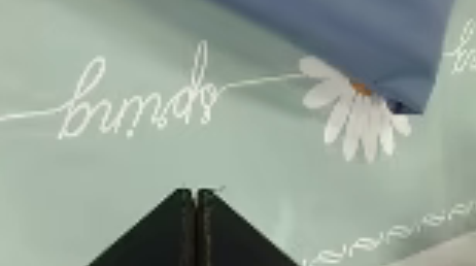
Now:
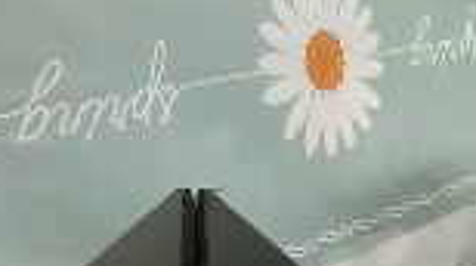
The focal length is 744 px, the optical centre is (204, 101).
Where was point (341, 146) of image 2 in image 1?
[380, 153]
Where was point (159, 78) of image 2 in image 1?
[200, 79]
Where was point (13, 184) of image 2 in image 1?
[54, 180]
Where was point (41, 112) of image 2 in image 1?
[84, 109]
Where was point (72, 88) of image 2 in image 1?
[115, 85]
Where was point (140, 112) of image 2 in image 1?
[180, 112]
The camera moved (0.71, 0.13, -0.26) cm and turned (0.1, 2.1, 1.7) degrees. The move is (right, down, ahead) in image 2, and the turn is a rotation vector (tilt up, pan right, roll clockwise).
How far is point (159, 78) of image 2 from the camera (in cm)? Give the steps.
Same point in image 1: (200, 79)
Lens distortion: small
Without the rotation = (200, 79) rotated by (-0.1, -2.1, -1.7) degrees = (172, 81)
Shift in x = 172 - 159 = 13 px
Pixels from centre = 172 - 204 = -32 px
Depth = (focal length × move right - pixels from centre × move ahead) / shift = (744 × 0.71 - (-32) × (-0.26)) / 13 = (528.24 - 8.32) / 13 = 519.92 / 13 = 40.0 cm
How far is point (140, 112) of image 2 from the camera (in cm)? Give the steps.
Same point in image 1: (180, 112)
Lens distortion: small
Without the rotation = (180, 112) rotated by (-0.1, -2.1, -1.7) degrees = (153, 114)
Shift in x = 153 - 140 = 13 px
Pixels from centre = 153 - 204 = -51 px
Depth = (focal length × move right - pixels from centre × move ahead) / shift = (744 × 0.71 - (-51) × (-0.26)) / 13 = (528.24 - 13.26) / 13 = 514.98 / 13 = 39.6 cm
